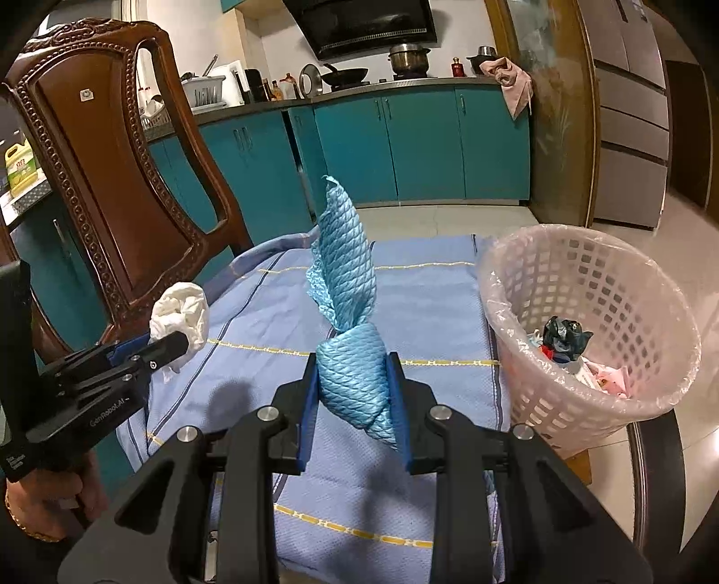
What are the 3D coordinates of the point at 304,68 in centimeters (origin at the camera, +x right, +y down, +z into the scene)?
(-36.7, -159.8, 147.7)

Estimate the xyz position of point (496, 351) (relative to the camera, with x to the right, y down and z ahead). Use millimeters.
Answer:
(129, 55, 229)

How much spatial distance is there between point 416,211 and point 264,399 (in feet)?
5.073

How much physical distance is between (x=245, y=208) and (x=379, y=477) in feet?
3.355

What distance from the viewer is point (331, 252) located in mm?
124

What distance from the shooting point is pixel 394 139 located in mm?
1429

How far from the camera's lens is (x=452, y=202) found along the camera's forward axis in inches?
62.27

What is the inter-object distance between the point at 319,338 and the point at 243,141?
3.197 ft

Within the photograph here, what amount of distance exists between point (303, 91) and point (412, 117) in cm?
90.3

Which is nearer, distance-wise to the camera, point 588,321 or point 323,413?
point 323,413

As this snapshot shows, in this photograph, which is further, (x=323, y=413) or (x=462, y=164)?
(x=462, y=164)

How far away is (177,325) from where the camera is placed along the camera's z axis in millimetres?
177

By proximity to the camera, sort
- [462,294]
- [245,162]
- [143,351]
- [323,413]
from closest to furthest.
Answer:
1. [143,351]
2. [323,413]
3. [462,294]
4. [245,162]

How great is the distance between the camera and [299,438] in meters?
0.069

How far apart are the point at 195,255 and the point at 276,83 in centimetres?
191.3

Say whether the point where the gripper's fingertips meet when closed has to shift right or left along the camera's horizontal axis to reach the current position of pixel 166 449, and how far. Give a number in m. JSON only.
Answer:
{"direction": "left", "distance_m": 0.052}

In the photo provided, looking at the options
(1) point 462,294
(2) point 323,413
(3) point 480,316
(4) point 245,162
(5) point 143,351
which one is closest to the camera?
(5) point 143,351

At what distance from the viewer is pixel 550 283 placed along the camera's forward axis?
327 millimetres

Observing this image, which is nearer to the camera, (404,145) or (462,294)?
(462,294)

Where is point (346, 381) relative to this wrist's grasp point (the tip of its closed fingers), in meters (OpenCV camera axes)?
(-0.005, -0.001, -0.023)

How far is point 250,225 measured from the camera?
3.326 ft

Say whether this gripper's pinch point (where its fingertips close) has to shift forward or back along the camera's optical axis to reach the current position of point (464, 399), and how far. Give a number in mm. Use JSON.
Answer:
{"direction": "forward", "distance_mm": 72}

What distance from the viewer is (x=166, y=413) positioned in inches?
9.47

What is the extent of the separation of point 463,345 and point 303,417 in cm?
20.6

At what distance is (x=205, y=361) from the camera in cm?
30.6

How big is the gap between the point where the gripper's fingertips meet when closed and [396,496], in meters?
0.105

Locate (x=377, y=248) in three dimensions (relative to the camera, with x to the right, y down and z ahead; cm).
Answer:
(3.4, -6.9, 43.3)
